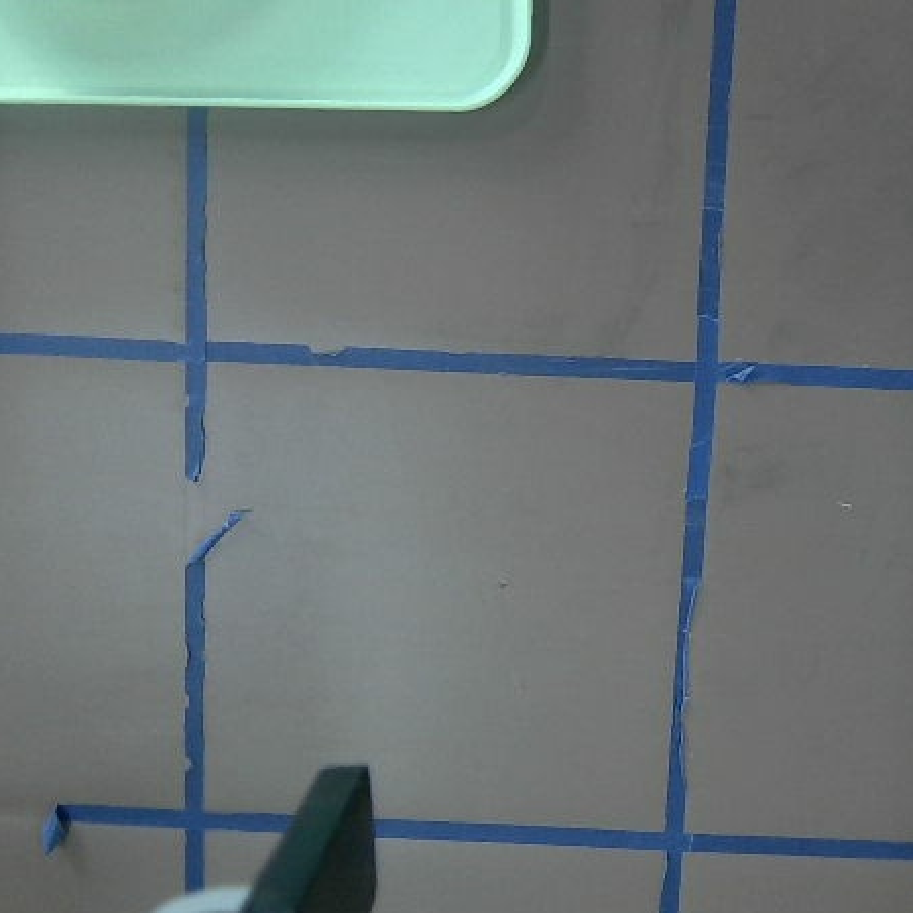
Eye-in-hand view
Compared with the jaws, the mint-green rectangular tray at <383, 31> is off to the left.
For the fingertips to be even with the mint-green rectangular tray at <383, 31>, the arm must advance 29 centimeters.
